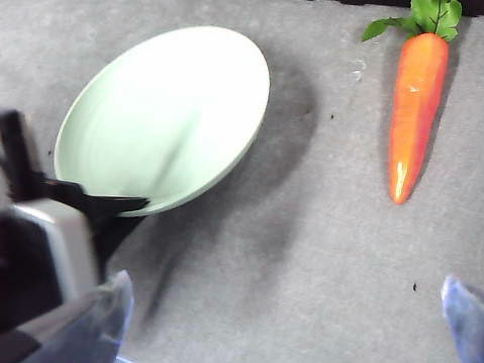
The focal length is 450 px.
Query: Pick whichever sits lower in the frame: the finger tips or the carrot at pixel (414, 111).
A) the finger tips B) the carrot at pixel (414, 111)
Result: A
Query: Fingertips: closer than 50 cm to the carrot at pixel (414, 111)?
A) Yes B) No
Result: A
